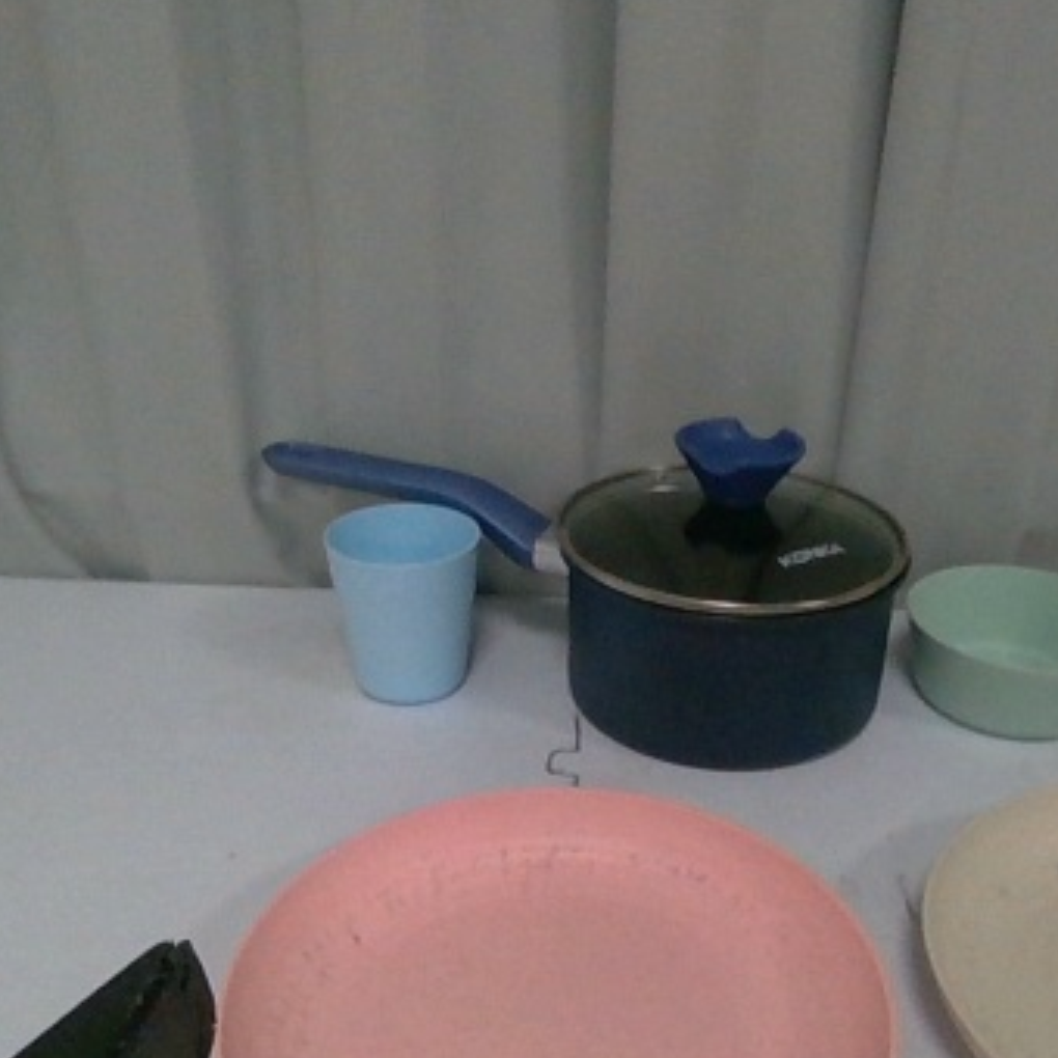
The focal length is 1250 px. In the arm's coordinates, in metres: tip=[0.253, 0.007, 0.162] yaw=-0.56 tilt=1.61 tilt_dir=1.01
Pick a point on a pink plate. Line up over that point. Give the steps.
Pink plate: at (558, 1040)
Going straight down, the gripper lands: below the image
Offset right in the image ≈ -0.004 m
Offset up in the image ≈ 0.250 m
Image right, in the arm's axes = (cos(yaw), sin(yaw)) = (cos(-0.56), sin(-0.56)) = (0.847, -0.531)
Image up, in the arm's axes = (-sin(yaw), cos(yaw)) = (0.531, 0.847)
Move = offset right · image right + offset up · image up = -0.004 · (0.847, -0.531) + 0.250 · (0.531, 0.847) = (0.129, 0.214) m
Target = tip + move = (0.253, 0.007) + (0.129, 0.214) = (0.382, 0.221) m
Length of the move = √(0.129² + 0.214²) = 0.250 m
Lined up before the move (within 0.02 m)? 0.250 ≥ 0.02, so no
